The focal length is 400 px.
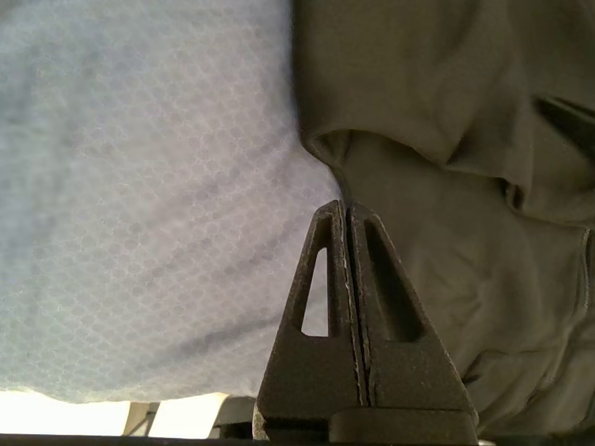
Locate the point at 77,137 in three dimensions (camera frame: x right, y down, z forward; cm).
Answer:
(-10.6, -4.1, 20.0)

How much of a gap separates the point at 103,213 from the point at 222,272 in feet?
0.234

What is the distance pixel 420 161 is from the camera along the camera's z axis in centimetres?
26.8

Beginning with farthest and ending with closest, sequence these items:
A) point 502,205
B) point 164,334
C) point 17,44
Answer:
point 502,205
point 164,334
point 17,44

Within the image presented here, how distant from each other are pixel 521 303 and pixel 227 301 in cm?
23.4

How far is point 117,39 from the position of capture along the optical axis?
0.197 meters

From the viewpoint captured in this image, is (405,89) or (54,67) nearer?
(54,67)

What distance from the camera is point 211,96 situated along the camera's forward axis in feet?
0.706

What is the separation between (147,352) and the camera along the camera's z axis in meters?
0.244

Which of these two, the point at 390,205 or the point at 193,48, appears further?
the point at 390,205

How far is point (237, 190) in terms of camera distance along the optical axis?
0.231 m

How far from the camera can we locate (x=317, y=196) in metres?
0.252

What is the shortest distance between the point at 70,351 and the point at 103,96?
0.140 meters

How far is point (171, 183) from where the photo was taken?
0.711 feet

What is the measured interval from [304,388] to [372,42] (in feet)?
0.722

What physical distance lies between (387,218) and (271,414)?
0.206 m

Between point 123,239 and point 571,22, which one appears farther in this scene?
point 571,22

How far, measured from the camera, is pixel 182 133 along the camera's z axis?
21.4 centimetres

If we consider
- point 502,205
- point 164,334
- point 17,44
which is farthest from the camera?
point 502,205

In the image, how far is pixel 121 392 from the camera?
25.5cm

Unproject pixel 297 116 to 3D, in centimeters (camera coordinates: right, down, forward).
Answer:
(0.0, -6.1, 23.5)

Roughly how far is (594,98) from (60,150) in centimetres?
40.0

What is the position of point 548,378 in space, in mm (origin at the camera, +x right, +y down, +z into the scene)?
(239, 148, 376)
